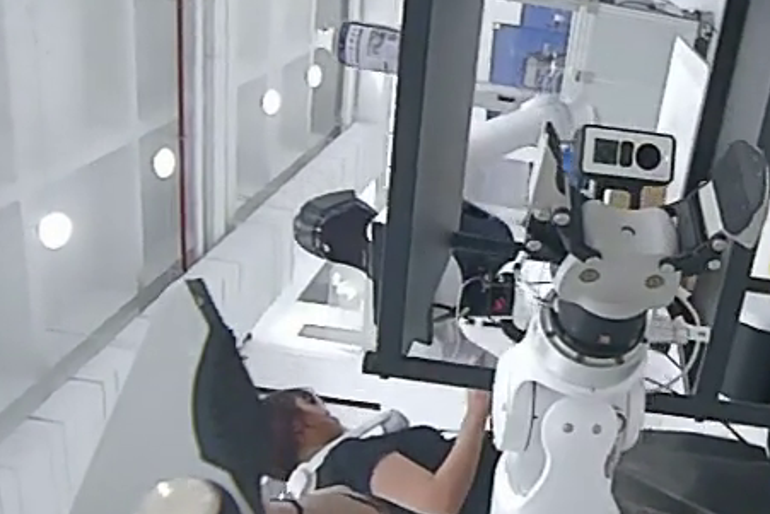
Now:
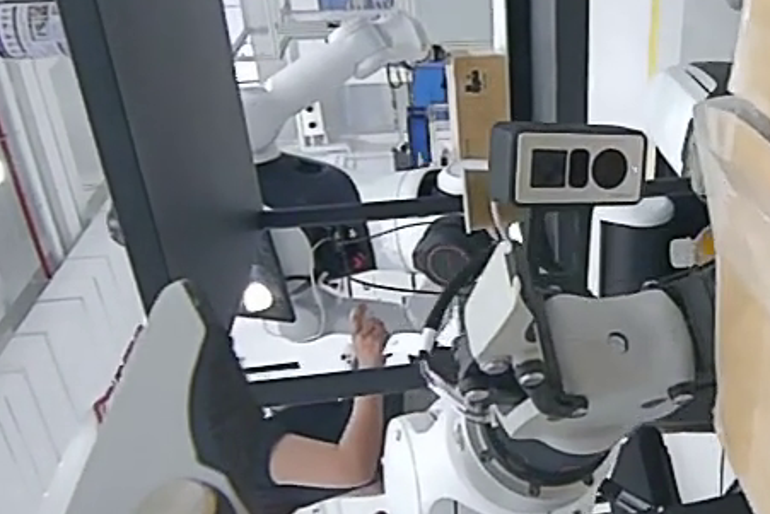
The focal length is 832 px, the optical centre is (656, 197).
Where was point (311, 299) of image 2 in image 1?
[447, 332]
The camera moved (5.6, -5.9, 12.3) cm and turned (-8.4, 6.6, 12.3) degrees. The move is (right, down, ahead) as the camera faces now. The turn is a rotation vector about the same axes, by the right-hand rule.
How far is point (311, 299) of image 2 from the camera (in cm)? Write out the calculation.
In image 1: (447, 332)
Lens distortion: small
Without the rotation = (447, 332) rotated by (8.4, -6.6, -12.3) degrees = (368, 264)
Shift in x = 368 - 311 = 57 px
Pixels from centre = 368 - 656 = -288 px
Depth = (focal length * move right - pixels from centre * move ahead) / shift = (832 * 5.6 - (-288) * 12.3) / 57 = (4659.2 - (-3542.4)) / 57 = 8201.6 / 57 = 143.9 cm
